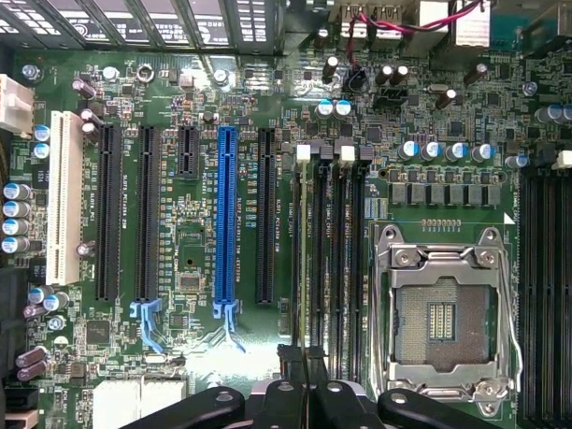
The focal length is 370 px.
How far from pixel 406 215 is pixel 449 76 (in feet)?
0.268

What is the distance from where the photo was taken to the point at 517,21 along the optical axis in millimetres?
194

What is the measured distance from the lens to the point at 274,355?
19.5 cm

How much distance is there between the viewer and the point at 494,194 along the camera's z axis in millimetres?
199

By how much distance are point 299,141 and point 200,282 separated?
0.093 metres

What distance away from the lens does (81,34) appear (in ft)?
0.603

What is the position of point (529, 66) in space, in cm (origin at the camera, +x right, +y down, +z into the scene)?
(13.8, -8.4, 20.8)

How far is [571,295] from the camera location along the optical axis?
201mm

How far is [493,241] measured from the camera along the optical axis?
7.95 inches

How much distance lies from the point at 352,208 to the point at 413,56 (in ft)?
0.299

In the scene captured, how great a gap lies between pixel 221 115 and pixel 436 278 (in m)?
0.144

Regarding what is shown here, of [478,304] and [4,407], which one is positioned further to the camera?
[478,304]

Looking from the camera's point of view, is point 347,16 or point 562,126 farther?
point 562,126

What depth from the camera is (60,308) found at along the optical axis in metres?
0.192

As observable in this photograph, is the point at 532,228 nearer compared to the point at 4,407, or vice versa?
the point at 4,407

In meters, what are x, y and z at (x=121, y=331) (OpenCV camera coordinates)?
(-0.088, 0.062, 0.193)

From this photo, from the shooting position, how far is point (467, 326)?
19.8 centimetres

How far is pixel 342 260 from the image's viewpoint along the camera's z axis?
0.197m

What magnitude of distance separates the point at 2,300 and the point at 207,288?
0.317 feet

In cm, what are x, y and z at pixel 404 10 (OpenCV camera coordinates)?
(6.0, -10.3, 18.6)

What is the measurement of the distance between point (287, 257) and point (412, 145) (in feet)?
0.293
